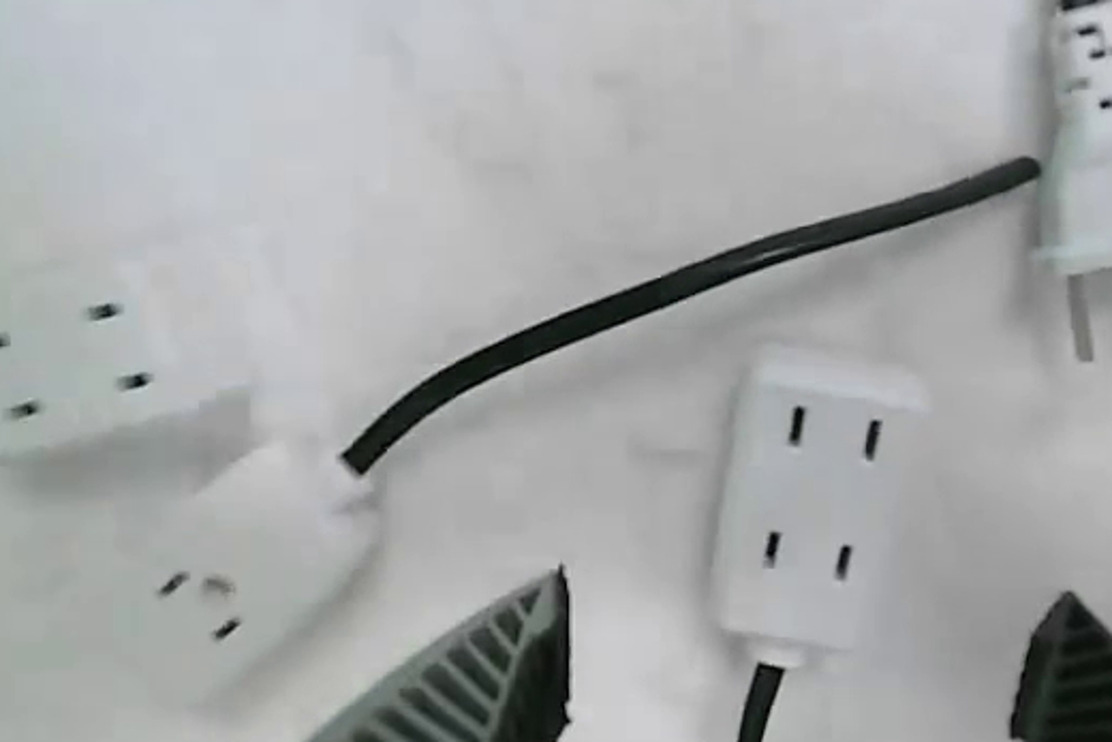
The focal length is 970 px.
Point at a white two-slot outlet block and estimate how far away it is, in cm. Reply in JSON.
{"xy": [820, 443], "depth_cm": 16.0}
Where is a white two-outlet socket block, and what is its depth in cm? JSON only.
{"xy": [63, 358], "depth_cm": 15.3}
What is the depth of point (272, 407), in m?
0.163
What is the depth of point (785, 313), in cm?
15.2
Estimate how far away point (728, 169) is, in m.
0.144
